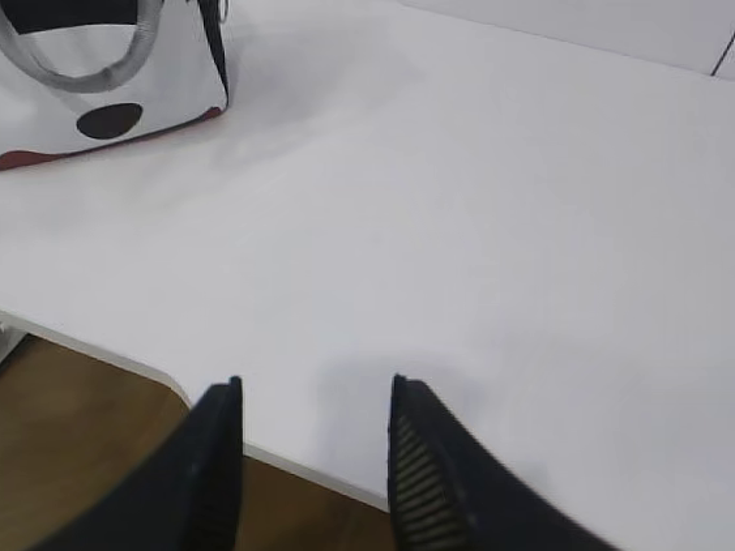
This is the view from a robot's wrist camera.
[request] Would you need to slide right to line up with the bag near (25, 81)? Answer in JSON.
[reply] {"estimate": false}
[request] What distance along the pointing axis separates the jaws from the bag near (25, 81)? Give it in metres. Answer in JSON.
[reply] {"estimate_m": 0.381}
